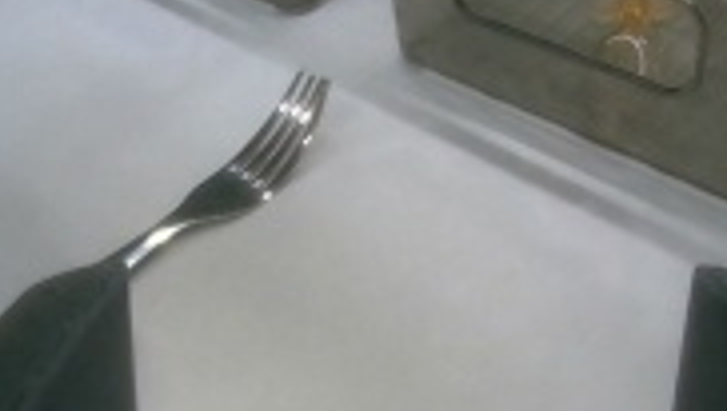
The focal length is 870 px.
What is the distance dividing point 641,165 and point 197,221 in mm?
139

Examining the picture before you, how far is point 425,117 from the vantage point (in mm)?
301

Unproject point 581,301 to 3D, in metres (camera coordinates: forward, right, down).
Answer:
(0.236, 0.059, 0.026)

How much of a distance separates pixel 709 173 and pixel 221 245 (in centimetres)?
14.5

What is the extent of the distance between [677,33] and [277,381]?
0.483ft

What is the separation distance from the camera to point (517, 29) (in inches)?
10.80

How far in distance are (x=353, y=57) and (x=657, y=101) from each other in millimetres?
123

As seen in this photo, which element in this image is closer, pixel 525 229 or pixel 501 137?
pixel 525 229

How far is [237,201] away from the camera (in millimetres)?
280

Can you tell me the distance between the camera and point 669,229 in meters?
0.250

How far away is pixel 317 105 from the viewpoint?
305 millimetres

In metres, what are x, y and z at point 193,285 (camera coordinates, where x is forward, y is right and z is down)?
(0.259, -0.051, 0.024)

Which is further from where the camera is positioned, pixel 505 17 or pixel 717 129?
pixel 505 17

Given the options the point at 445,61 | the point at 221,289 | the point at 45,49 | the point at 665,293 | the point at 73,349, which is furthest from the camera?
the point at 45,49

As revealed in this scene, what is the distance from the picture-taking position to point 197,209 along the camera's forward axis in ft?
0.916

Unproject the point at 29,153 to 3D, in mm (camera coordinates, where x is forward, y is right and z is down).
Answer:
(319, -124, -19)

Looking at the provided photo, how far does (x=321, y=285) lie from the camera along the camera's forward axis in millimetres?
253

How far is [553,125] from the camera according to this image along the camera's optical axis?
288 mm

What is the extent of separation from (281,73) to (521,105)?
0.094 meters

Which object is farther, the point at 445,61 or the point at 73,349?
the point at 445,61

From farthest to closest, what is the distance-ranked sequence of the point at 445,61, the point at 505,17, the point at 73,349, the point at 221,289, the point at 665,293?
the point at 445,61
the point at 505,17
the point at 221,289
the point at 665,293
the point at 73,349

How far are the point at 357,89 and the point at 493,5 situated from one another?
61 mm

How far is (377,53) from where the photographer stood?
0.332 m
